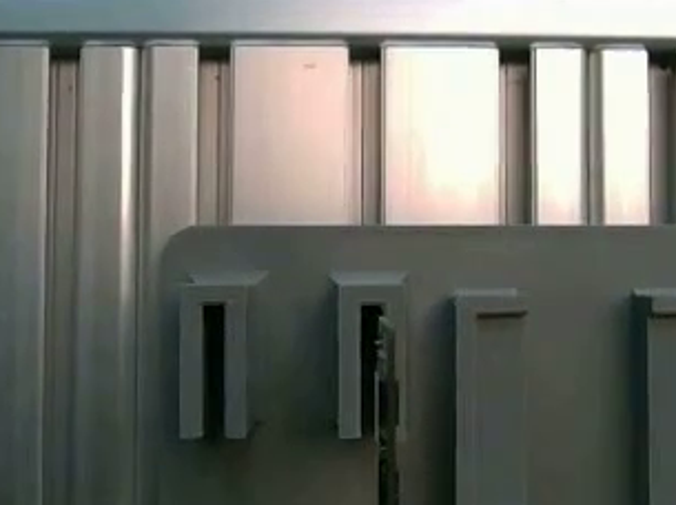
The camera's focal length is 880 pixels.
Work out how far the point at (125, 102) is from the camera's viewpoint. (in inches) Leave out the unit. 9.0
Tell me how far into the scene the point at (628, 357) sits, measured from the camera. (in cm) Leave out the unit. 22.3
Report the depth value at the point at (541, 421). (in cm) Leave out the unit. 22.2
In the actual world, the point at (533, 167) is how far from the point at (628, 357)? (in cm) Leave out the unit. 5.4
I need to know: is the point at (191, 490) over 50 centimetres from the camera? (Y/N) N
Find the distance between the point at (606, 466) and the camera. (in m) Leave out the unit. 0.222
